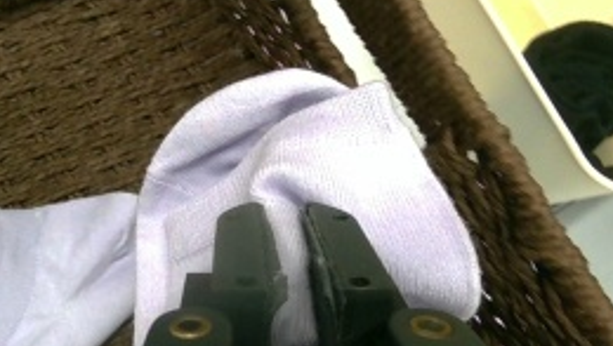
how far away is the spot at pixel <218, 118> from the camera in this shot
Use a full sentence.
In this image, the depth of the spot at pixel <218, 118> is roughly 150 mm.
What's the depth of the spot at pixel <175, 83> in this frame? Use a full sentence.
In this image, the depth of the spot at pixel <175, 83> is roughly 255 mm.
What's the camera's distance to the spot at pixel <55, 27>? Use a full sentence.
The spot at pixel <55, 27> lies at roughly 241 mm from the camera.
